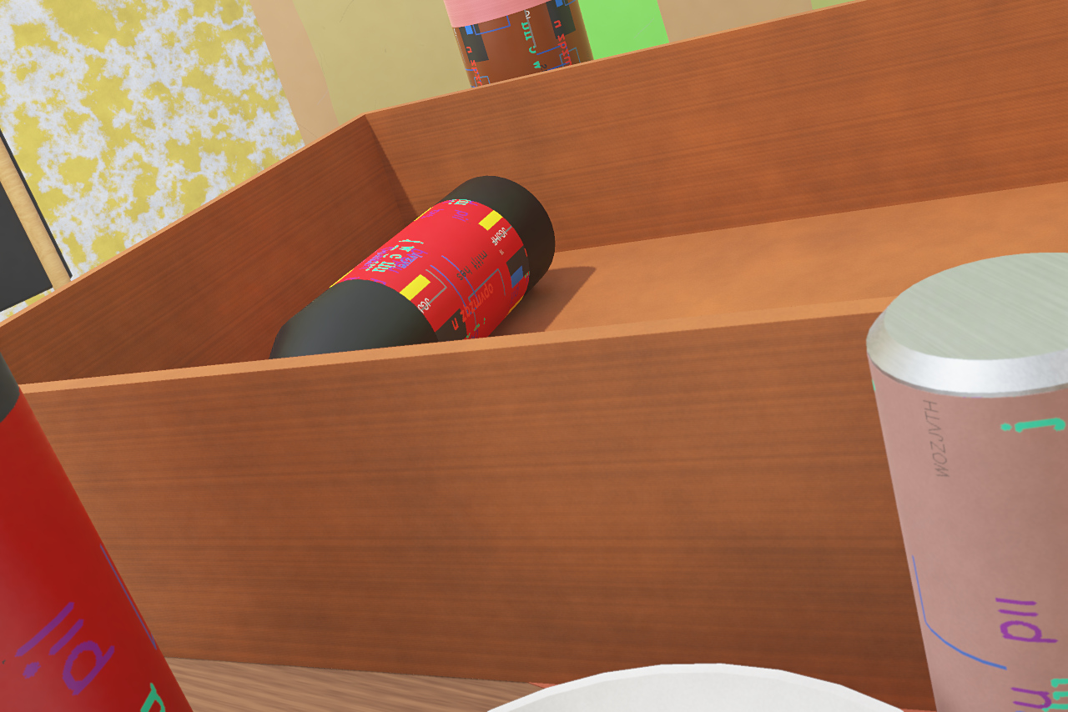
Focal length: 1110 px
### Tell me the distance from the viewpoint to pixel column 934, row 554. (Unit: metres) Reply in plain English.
Pixel column 934, row 554 sits about 0.214 m away.

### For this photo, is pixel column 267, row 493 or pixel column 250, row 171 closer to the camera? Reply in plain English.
I'd say pixel column 267, row 493.

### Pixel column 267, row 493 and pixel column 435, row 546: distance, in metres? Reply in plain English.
0.062 m

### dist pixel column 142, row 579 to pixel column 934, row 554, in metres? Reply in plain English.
~0.306 m

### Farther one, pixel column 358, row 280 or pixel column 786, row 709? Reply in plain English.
Pixel column 358, row 280 sits farther back.

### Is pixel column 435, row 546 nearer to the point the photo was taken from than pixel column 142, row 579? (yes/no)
yes

